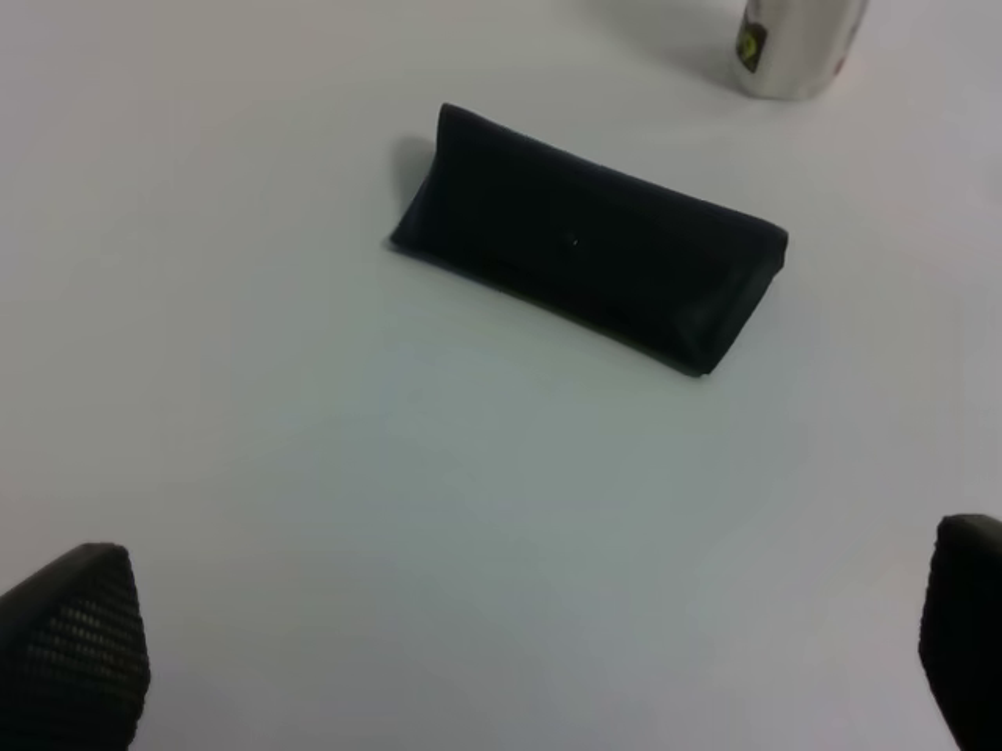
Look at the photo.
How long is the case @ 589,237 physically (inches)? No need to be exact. 6 in.
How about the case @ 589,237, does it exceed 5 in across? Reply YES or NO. NO.
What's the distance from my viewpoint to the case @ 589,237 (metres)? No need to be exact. 0.40 m.
